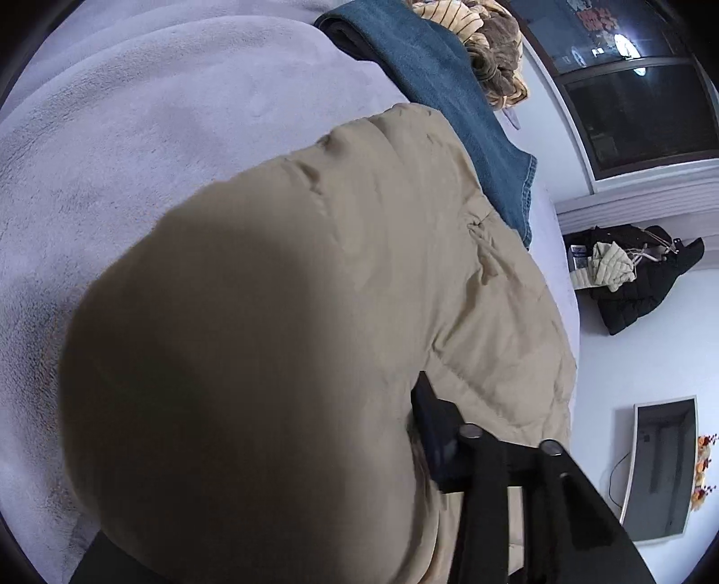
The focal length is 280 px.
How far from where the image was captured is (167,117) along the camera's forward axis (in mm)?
74

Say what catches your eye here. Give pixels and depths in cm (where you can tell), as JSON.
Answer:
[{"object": "beige quilted coat", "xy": [360, 252], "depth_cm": 10.0}, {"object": "pale lilac blanket", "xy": [135, 148]}, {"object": "folded blue garment", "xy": [450, 99], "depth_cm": 26.2}, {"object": "leaning mirror", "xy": [661, 467]}, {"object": "chair", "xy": [638, 279]}]

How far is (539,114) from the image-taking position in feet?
3.311

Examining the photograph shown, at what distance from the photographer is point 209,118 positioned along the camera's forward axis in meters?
0.089

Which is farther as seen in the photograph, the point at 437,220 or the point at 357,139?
the point at 437,220

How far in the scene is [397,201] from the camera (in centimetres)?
11.5

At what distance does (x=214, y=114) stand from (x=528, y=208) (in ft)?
1.485

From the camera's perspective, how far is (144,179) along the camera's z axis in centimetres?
7.1

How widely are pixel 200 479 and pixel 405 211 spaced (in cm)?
12.3

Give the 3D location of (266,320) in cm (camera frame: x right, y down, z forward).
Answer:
(-2.5, 0.3, 7.0)

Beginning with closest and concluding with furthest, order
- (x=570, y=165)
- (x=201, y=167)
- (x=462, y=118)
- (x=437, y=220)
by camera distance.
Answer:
(x=201, y=167)
(x=437, y=220)
(x=462, y=118)
(x=570, y=165)

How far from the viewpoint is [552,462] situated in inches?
2.49

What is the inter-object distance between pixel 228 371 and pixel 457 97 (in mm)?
403

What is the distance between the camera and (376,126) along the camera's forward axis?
11.9 cm

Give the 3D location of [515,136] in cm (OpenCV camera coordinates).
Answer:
(54.6, -61.8, 74.3)

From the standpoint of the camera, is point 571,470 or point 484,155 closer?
point 571,470

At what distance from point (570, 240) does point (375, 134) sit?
185.5 centimetres

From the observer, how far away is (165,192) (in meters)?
0.078
